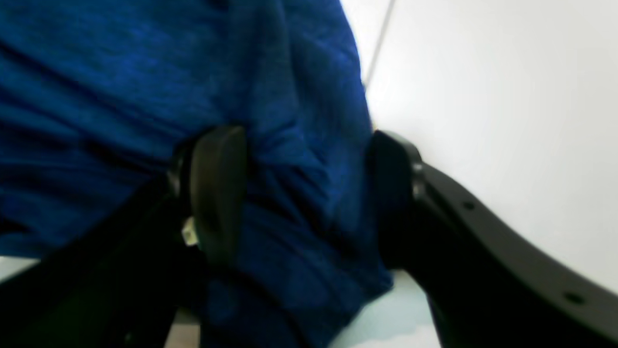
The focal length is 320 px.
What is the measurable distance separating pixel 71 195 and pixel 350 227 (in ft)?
0.311

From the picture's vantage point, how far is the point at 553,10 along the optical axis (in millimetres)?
114

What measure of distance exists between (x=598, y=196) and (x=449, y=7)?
9.8cm

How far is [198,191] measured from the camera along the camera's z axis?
0.082 metres

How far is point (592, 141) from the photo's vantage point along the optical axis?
0.125 m

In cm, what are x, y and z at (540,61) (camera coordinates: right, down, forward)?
(8.3, -4.1, 11.7)

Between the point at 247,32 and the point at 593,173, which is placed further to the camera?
the point at 593,173

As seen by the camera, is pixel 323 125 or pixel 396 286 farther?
pixel 396 286

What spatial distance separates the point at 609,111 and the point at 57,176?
200 millimetres

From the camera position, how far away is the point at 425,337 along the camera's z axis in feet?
0.482

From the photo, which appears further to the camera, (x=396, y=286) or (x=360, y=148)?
(x=396, y=286)

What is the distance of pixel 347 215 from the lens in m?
0.107

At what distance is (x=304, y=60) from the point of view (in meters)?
0.098

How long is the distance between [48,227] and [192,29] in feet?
0.275

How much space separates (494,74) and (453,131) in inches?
0.94

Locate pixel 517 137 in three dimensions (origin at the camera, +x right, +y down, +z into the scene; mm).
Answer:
(79, -14, 123)

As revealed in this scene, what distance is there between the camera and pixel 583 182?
0.423 feet

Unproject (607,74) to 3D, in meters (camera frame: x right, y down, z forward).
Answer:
(0.110, -0.037, 0.119)

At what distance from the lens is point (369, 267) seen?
113 mm

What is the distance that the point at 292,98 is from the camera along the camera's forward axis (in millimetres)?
98

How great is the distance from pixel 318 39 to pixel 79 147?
86 millimetres
